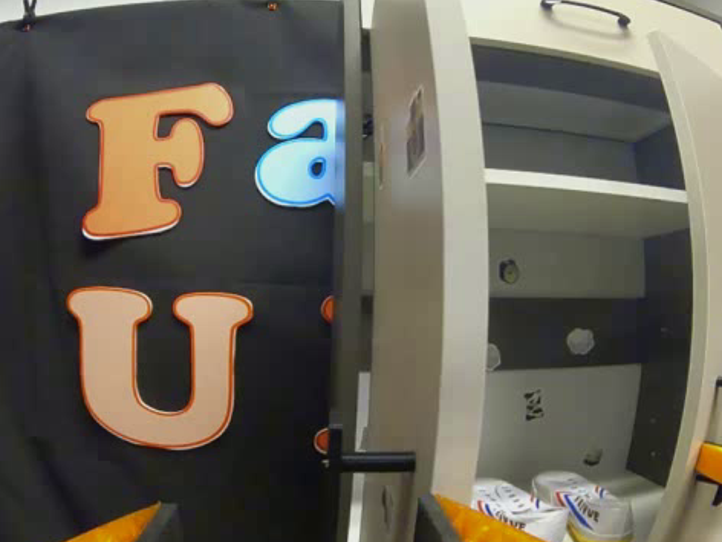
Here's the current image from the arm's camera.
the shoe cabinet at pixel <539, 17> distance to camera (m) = 0.46
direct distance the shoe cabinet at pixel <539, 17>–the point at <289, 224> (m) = 0.49
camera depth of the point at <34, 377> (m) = 0.67
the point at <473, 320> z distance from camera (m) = 0.15
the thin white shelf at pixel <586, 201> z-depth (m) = 0.52
